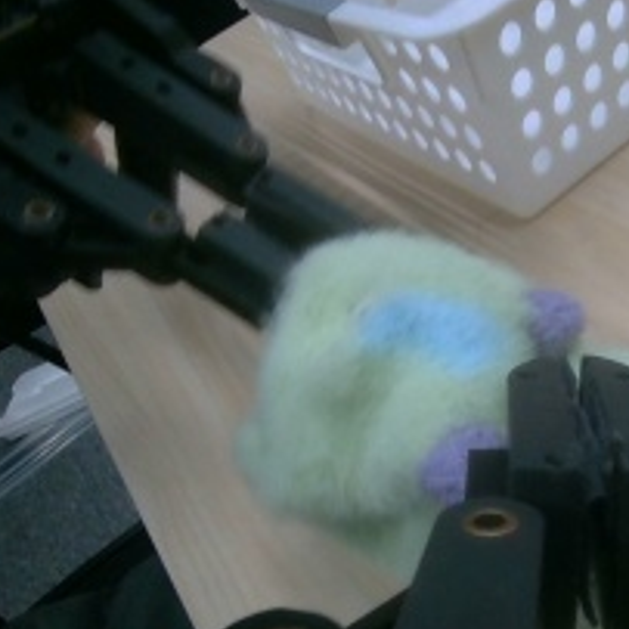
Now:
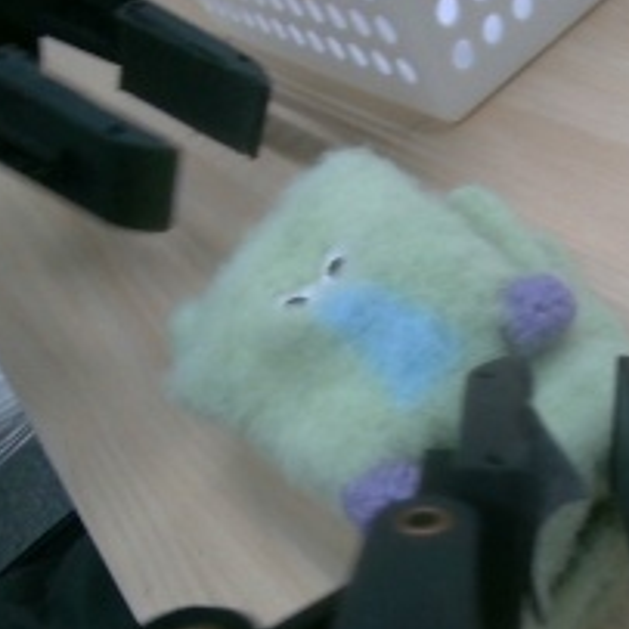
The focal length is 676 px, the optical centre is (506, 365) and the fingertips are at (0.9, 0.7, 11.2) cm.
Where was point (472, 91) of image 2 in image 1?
[546, 191]
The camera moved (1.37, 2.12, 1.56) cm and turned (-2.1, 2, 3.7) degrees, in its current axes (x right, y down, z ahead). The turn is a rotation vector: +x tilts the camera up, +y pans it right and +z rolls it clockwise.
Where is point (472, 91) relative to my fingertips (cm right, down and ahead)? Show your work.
Match in image 1: (546, 191)
Lens distortion: small
With the camera's turn undone = (546, 191) rotated by (2.1, -2, -3.7) degrees = (510, 163)
Parallax in y = 163 - 91 = 72 px
Pixels from centre = 163 - 365 = -202 px
Depth = (focal length * move down - pixels from centre * move ahead) / parallax = (676 * 2.12 - (-202) * 1.56) / 72 = (1433.12 - (-315.12)) / 72 = 1748.24 / 72 = 24.3 cm
Right of the camera = (x - centre x) * depth / focal length = (472 - 506) * 24.3 / 676 = -1.2 cm
Down from the camera = (y - centre y) * depth / focal length = (91 - 365) * 24.3 / 676 = -9.8 cm
From the fingertips = (right, down, depth) - fingertips = (-1.2, -9.8, 24.3) - (0.9, 0.7, 11.2) = (-2.1, -10.5, 13.1) cm
Between the fingers? no
